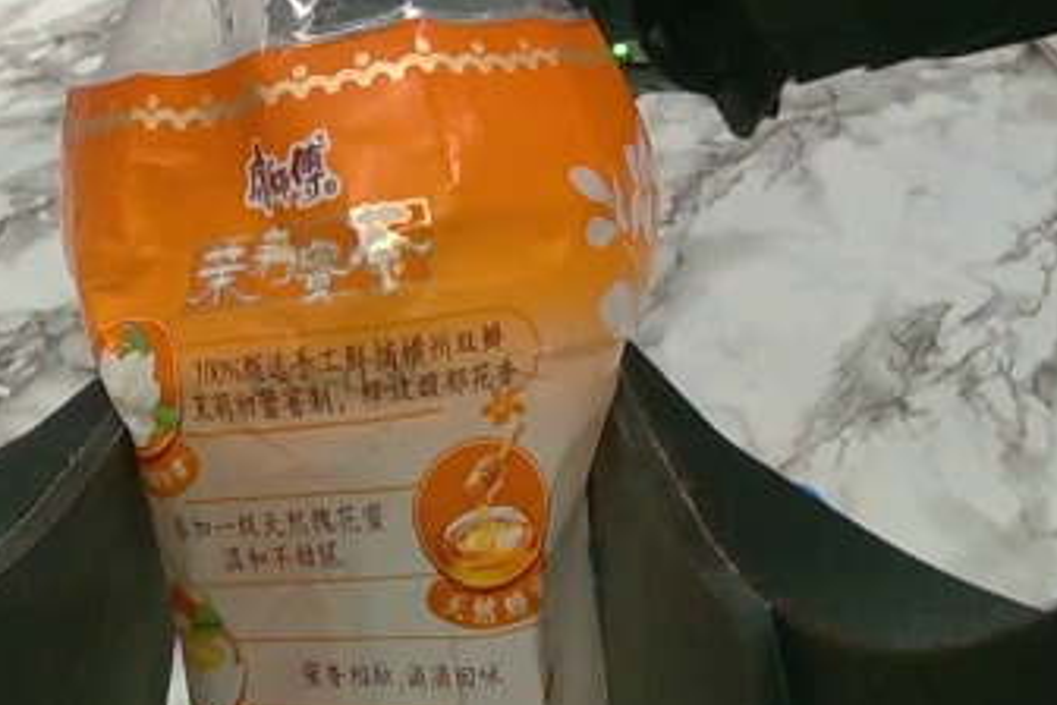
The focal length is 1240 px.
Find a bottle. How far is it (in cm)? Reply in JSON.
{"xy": [363, 203], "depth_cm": 10.3}
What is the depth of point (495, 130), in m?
0.107
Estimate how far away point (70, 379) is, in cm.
46.2
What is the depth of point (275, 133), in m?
0.107
